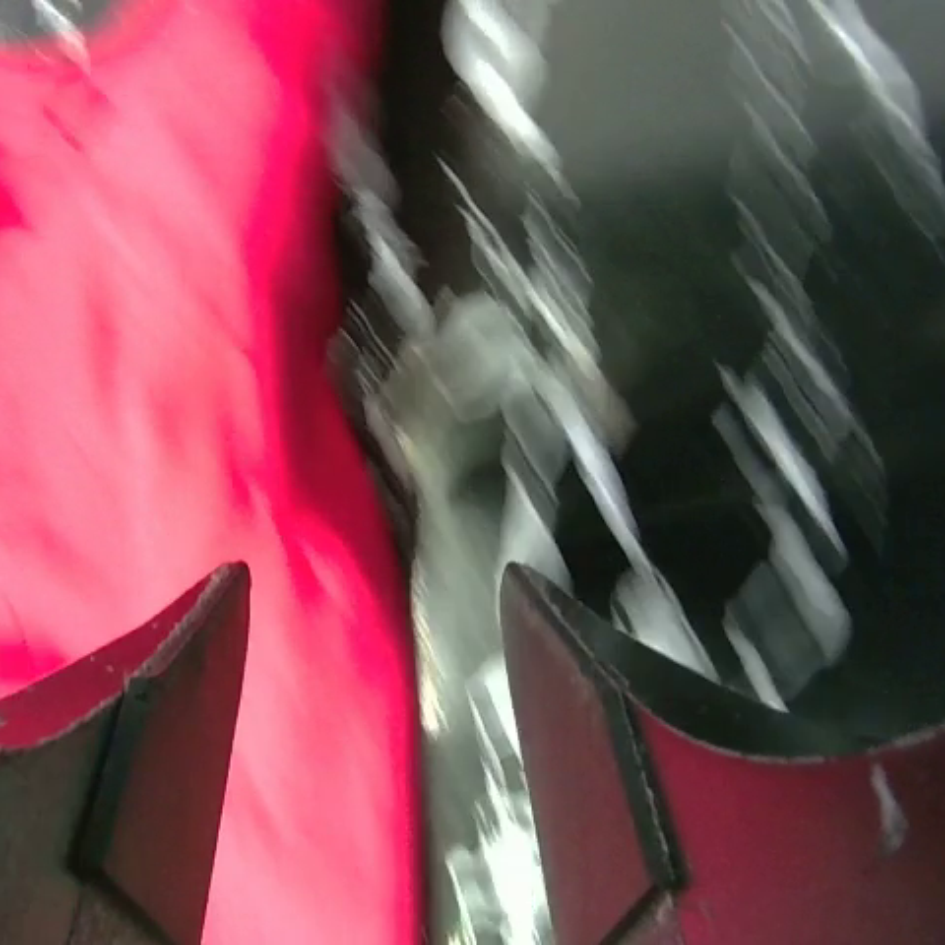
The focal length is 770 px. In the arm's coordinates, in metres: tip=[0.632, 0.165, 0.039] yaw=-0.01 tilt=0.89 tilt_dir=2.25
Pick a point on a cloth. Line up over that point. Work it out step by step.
Cloth: pixel (87, 256)
Where the gripper would land: (435, 553)
Error right in the image ≈ -0.106 m
Error up in the image ≈ 0.065 m
Image right, in the arm's axes = (cos(yaw), sin(yaw)) = (cos(-0.01), sin(-0.01)) = (1.000, -0.010)
Image up, in the arm's axes = (-sin(yaw), cos(yaw)) = (0.010, 1.000)
Move = error right * image right + error up * image up = -0.106 * (1.000, -0.010) + 0.065 * (0.010, 1.000) = (-0.105, 0.066) m
New position = tip + move = (0.632, 0.165) + (-0.105, 0.066) = (0.527, 0.231) m
Length of the move = sqrt((-0.105)^2 + 0.066^2) = 0.124 m
Lined up before the move (within 0.02 m)? 0.124 >= 0.02, so no
